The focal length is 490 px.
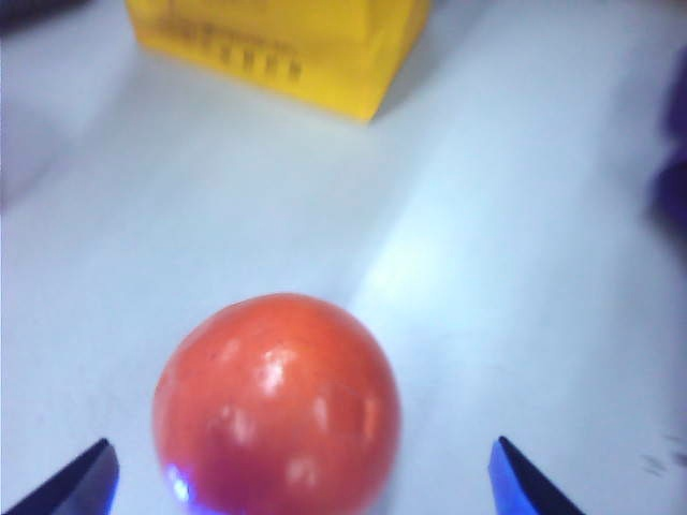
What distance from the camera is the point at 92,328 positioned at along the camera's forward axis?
8.70 inches

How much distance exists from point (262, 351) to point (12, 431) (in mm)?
133

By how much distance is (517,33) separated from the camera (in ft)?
1.029

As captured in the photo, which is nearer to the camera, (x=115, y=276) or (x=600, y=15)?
(x=115, y=276)

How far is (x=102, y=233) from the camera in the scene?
0.245 m

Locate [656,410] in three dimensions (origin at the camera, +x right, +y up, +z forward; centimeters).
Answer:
(12.6, -6.3, 20.1)

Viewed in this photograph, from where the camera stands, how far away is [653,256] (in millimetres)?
235

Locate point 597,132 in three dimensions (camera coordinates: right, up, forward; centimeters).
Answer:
(13.8, 6.9, 27.3)

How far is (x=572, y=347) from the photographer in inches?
8.44

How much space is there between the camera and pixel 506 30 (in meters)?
0.316

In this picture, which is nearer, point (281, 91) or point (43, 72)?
point (281, 91)

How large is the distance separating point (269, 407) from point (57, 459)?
117 mm

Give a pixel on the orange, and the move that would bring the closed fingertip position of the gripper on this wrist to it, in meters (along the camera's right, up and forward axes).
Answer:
[277,408], offset (-0.011, -0.006, 0.042)

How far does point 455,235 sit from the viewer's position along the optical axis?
242 millimetres

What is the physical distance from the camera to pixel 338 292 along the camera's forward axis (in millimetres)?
228

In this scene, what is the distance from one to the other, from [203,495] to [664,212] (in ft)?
0.799

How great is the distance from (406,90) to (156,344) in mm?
196

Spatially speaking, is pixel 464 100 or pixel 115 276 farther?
pixel 464 100
